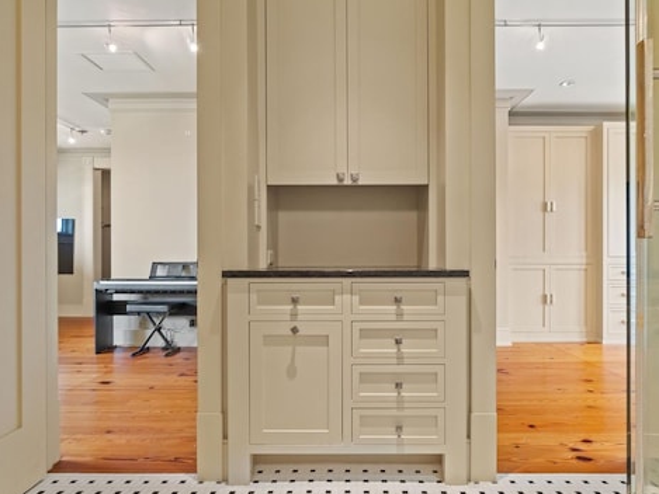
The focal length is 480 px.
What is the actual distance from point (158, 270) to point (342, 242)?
282 cm

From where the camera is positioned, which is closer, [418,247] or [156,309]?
[418,247]

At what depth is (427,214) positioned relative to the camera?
237 cm

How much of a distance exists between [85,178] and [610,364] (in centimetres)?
684

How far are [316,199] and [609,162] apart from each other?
3.40 metres

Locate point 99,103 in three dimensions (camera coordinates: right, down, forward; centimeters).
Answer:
(-237, -148, 502)

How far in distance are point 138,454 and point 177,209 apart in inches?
120

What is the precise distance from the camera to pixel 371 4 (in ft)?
7.72

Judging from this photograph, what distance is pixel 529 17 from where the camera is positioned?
3.16 m

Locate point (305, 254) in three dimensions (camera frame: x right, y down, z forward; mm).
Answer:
(-133, 44, 2734)

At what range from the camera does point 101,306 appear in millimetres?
4639

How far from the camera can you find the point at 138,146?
4.96m

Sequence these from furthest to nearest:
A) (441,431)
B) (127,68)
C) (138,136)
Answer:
1. (138,136)
2. (127,68)
3. (441,431)

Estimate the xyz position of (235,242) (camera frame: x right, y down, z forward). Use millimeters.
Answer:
(-418, -22, 2147)

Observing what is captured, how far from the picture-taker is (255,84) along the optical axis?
7.68 feet

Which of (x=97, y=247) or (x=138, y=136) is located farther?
(x=97, y=247)

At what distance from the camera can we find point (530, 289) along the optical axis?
188 inches

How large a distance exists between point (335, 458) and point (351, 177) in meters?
1.34

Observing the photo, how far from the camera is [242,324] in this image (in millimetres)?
2019

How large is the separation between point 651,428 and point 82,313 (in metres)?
7.30

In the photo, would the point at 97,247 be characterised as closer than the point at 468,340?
No

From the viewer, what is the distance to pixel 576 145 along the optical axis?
4717 millimetres

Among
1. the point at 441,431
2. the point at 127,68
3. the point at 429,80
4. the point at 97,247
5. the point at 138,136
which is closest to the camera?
the point at 441,431
